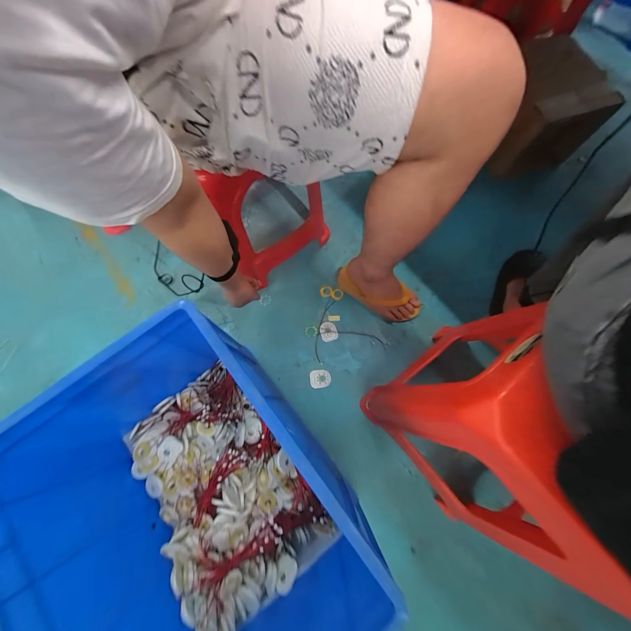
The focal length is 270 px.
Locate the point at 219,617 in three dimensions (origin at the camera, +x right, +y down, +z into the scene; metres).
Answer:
(-0.186, 0.586, 0.531)

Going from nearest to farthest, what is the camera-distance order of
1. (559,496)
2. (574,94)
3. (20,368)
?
(559,496)
(20,368)
(574,94)

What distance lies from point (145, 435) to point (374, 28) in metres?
0.852

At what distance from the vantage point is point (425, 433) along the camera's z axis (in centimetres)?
46.6

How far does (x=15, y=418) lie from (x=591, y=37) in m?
2.886

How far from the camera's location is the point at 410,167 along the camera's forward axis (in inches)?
15.24

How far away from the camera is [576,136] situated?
2.959ft

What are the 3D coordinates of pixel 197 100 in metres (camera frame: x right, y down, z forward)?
(-0.144, -0.262, 0.334)

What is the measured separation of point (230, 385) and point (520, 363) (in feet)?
1.856

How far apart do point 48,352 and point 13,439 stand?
0.526 meters

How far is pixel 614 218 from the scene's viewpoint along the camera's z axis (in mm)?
333

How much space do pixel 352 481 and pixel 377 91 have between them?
74.7cm

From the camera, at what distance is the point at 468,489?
673 millimetres

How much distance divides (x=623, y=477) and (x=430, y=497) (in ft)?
1.964

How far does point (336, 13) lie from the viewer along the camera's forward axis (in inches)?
11.14

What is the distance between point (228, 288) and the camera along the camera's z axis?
0.583 m

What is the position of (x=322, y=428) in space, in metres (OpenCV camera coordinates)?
(0.019, 0.300, 0.728)

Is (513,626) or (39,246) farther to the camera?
(39,246)

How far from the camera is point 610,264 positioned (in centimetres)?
27.8

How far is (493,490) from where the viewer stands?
0.722 metres

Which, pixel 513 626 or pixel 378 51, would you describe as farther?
pixel 513 626

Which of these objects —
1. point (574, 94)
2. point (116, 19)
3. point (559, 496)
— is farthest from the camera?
point (574, 94)
